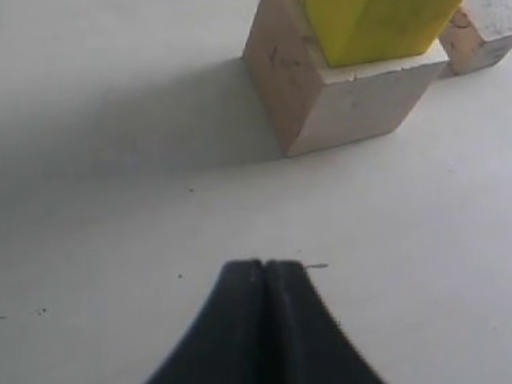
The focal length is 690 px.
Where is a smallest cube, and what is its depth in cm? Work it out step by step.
Location: (484, 30)
Opposite edges: (450, 62), (507, 5)
Size in pixels = sqrt((507 - 450)^2 + (62 - 5)^2) = 81 px
True size ≈ 5.3 cm
Distance = focal length * true size / size in pixels = 690 * 5.3 / 81 = 45.1 cm
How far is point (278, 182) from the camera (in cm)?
40.9
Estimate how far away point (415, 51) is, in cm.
37.3
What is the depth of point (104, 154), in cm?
39.3
